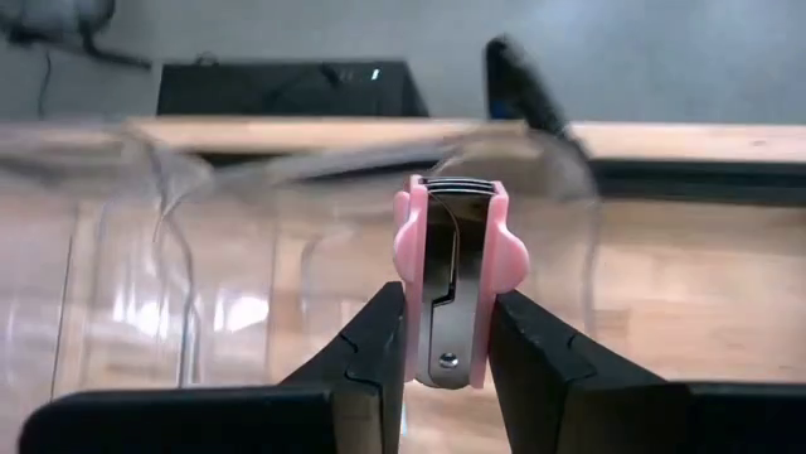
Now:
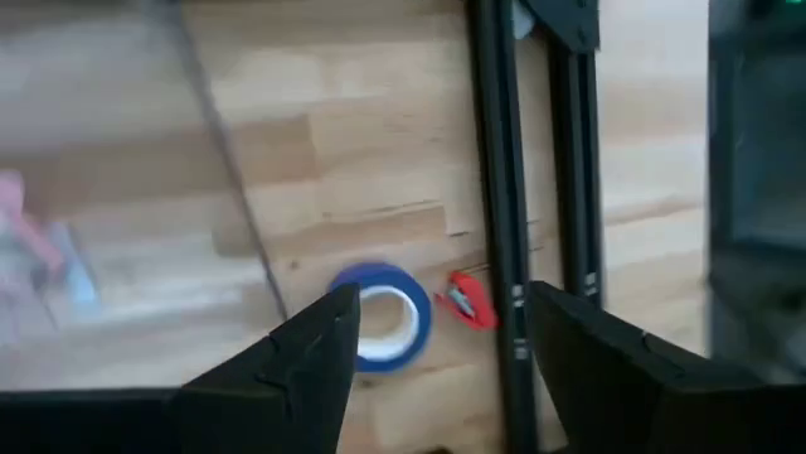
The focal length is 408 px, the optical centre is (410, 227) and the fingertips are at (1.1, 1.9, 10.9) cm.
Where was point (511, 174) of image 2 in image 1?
out of view
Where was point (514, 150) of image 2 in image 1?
out of view
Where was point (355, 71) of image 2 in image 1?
[687, 276]
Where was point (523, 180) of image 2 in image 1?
out of view
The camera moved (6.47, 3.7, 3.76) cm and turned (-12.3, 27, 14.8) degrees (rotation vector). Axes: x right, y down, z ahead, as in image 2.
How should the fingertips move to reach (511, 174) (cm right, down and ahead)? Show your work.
In image 1: out of view, so can't triangulate
Depth ≈ 24.5 cm
Right of the camera = (x − centre x) × depth / focal length = (511 − 410) × 24.5 / 408 = 6.1 cm
Down from the camera = (y − centre y) × depth / focal length = (174 − 227) × 24.5 / 408 = -3.2 cm
From the fingertips = (right, down, depth) − fingertips = (6.1, -3.2, 24.5) − (1.1, 1.9, 10.9) = (5.0, -5.1, 13.6) cm
Between the fingers? no
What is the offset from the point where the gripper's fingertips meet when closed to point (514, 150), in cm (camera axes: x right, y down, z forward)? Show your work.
In image 1: out of view, so can't triangulate
Depth ≈ 24.0 cm
Right of the camera = (x − centre x) × depth / focal length = (514 − 410) × 24.0 / 408 = 6.1 cm
Down from the camera = (y − centre y) × depth / focal length = (150 − 227) × 24.0 / 408 = -4.5 cm
From the fingertips = (right, down, depth) − fingertips = (6.1, -4.5, 24.0) − (1.1, 1.9, 10.9) = (5.0, -6.4, 13.1) cm
Between the fingers? no
